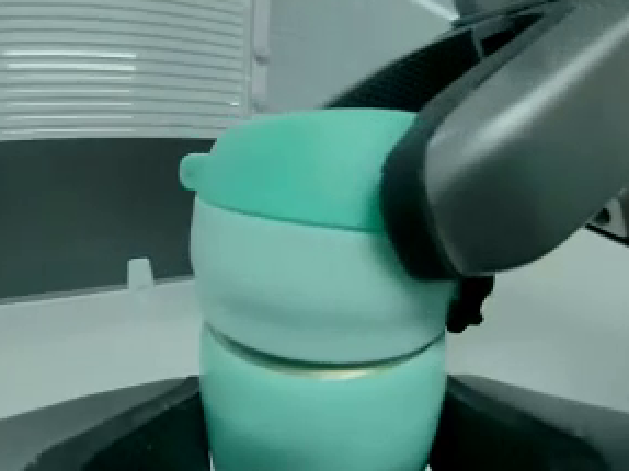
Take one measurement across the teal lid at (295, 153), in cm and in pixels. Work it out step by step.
Physical span ~ 1.7 cm
Edge pixels: (287, 219), (300, 113)
Span in the image = sqrt((300 - 287)**2 + (219 - 113)**2) = 107 px
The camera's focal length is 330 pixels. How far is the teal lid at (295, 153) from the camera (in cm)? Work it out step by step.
Depth = focal length * physical span / span in the image = 330 * 1.7 / 107 = 5.2 cm
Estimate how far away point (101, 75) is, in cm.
45.9
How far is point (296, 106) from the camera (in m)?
0.667
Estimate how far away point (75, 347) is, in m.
0.332
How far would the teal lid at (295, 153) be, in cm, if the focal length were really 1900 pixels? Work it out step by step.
Depth = focal length * physical span / span in the image = 1900 * 1.7 / 107 = 30.2 cm
